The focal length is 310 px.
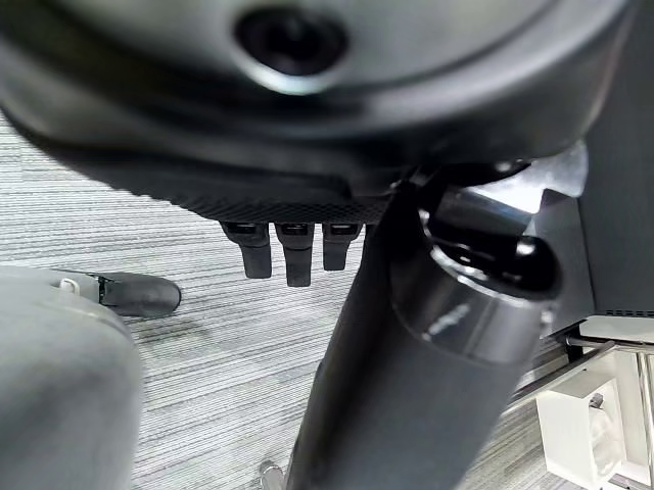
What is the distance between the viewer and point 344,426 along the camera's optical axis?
0.268 ft

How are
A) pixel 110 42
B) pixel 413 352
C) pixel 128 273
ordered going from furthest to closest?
pixel 128 273, pixel 413 352, pixel 110 42

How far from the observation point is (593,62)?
0.153 feet

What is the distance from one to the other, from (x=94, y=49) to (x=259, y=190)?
0.03 meters

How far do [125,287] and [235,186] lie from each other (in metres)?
0.57

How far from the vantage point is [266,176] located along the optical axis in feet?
0.20

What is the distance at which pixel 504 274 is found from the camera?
2.55 inches

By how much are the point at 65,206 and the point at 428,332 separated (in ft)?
2.27

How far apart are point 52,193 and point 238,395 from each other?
496mm

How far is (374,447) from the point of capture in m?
0.08

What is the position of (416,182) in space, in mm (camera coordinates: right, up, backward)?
(15, 16, -65)

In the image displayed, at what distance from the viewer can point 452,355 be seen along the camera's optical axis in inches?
2.51

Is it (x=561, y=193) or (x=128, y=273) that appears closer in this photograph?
(x=561, y=193)

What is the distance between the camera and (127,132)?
54mm

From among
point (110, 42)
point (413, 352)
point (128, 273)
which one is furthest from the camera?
point (128, 273)

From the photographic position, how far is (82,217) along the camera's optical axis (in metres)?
0.55

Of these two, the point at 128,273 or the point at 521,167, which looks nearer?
the point at 521,167

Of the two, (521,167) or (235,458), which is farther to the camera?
(235,458)

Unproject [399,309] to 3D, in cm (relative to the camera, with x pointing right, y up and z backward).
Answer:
(1.2, -1.1, -6.6)

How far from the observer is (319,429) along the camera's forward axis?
8.8 cm

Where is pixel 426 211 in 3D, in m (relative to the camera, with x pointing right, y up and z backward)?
(0.017, 0.010, -0.065)
